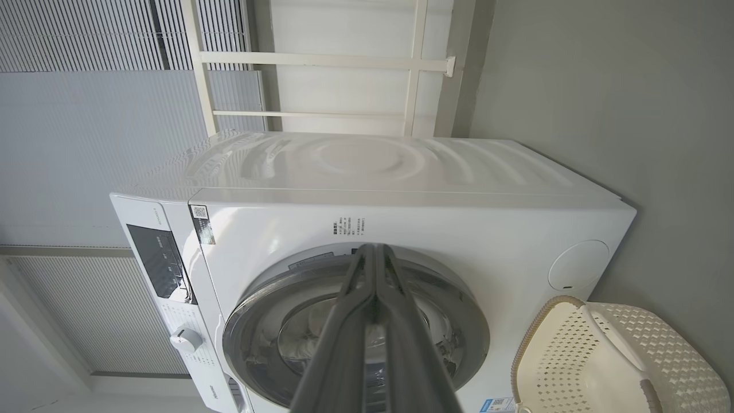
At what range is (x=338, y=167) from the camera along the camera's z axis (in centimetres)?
50.1

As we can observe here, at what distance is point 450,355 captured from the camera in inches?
18.51

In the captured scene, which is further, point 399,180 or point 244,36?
point 244,36

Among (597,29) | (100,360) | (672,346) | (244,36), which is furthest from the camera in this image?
(100,360)

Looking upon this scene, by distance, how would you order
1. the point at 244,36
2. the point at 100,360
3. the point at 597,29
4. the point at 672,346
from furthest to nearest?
the point at 100,360, the point at 244,36, the point at 597,29, the point at 672,346

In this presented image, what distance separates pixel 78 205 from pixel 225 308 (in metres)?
1.42

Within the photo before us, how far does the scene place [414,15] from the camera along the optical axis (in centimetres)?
96.7

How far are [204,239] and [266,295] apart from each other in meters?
0.13

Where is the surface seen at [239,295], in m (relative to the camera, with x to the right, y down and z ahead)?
(-0.213, 0.147, 0.462)

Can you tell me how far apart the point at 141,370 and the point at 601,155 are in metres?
2.72

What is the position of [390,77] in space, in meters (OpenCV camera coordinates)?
(0.087, -0.491, 1.057)

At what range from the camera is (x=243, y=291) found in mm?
454

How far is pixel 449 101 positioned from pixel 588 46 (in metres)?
0.53

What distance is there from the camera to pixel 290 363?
537mm

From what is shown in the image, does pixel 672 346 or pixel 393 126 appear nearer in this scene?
pixel 672 346

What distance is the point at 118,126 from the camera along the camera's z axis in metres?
1.12

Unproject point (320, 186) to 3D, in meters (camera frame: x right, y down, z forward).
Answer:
(-0.073, -0.032, 0.435)

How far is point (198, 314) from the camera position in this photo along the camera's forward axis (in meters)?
0.50

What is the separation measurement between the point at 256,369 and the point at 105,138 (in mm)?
1273

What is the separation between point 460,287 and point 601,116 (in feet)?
1.32

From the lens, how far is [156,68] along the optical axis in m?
1.04

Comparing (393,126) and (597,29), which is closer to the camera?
(597,29)

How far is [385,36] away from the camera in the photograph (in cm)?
101.5
